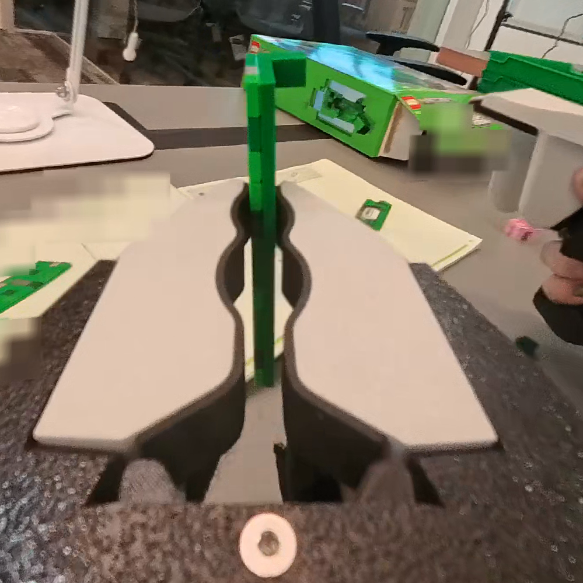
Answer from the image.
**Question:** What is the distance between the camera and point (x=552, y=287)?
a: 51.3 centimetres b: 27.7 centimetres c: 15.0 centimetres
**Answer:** b

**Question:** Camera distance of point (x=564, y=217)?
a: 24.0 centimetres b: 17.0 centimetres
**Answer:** a

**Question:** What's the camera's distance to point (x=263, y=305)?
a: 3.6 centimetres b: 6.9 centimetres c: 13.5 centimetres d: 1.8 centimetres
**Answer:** c

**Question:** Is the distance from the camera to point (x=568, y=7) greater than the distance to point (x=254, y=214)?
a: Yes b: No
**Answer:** a

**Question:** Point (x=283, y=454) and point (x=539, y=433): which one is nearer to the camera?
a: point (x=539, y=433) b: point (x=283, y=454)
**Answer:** a

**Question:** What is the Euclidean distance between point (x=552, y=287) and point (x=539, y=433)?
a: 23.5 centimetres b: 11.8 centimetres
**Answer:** a

